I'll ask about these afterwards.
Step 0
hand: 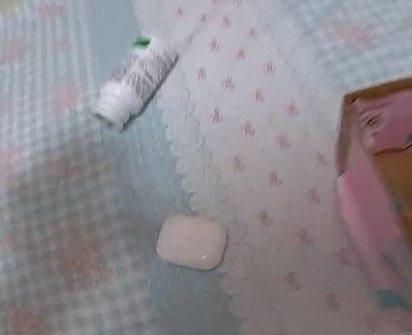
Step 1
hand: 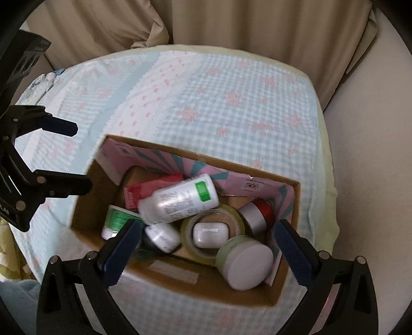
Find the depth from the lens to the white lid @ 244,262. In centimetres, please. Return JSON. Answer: {"value_cm": 15.4}
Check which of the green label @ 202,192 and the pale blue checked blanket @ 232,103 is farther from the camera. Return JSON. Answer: {"value": "pale blue checked blanket"}
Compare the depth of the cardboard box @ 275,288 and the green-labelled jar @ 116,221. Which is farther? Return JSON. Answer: {"value": "green-labelled jar"}
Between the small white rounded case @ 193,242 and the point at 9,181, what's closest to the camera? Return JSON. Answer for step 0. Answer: {"value": "small white rounded case @ 193,242"}
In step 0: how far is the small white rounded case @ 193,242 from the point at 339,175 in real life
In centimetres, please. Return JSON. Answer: {"value_cm": 13.2}
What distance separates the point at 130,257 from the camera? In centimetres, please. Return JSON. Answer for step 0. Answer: {"value_cm": 33.3}
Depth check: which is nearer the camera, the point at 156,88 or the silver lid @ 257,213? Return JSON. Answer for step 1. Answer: {"value": "silver lid @ 257,213"}
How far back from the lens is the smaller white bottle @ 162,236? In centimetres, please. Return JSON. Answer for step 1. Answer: {"value_cm": 19.7}
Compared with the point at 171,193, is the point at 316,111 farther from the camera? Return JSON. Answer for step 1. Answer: {"value": true}
